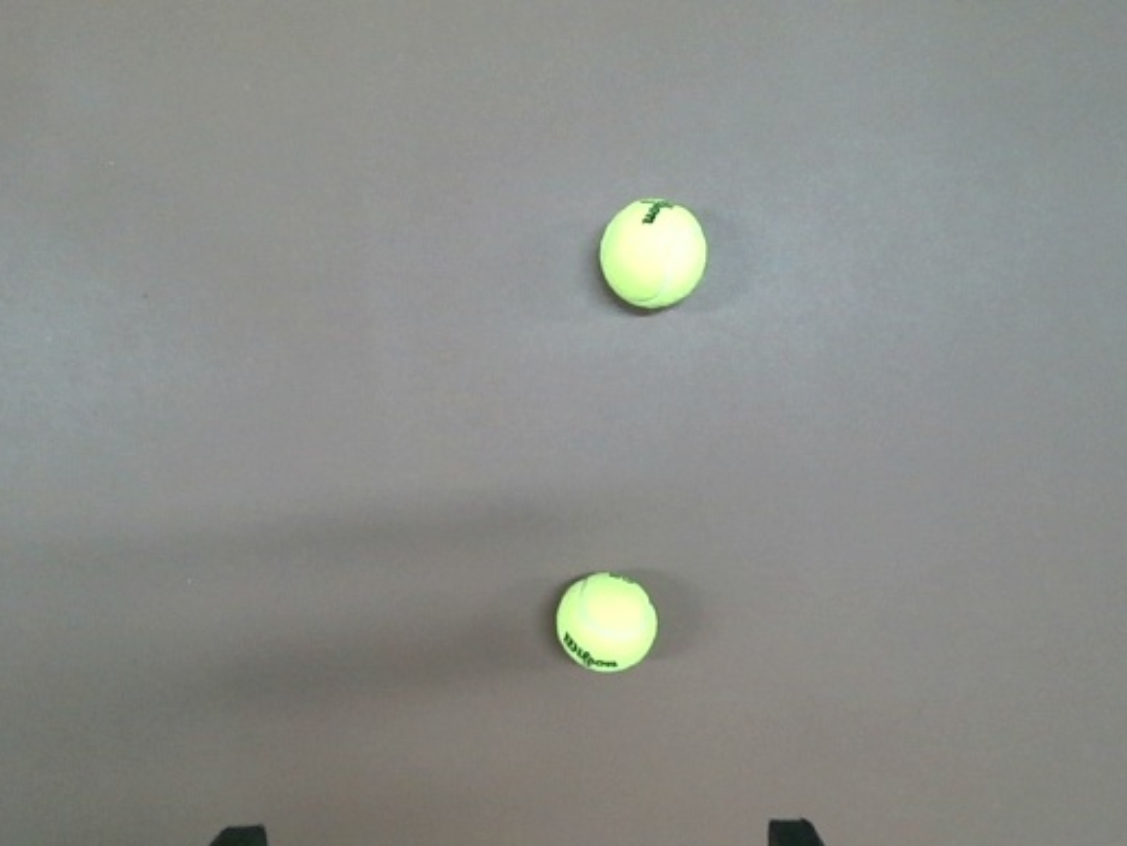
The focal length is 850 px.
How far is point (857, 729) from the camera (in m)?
0.63
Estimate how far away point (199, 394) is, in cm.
60.0
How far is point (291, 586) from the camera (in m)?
0.62
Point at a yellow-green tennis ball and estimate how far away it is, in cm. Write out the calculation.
Position in the image: (606, 617)
Edge pixels: (607, 573), (607, 672)
Size in pixels = 672 - 573 = 99 px
True size ≈ 6.6 cm
Distance = focal length * true size / size in pixels = 850 * 6.6 / 99 = 56.7 cm
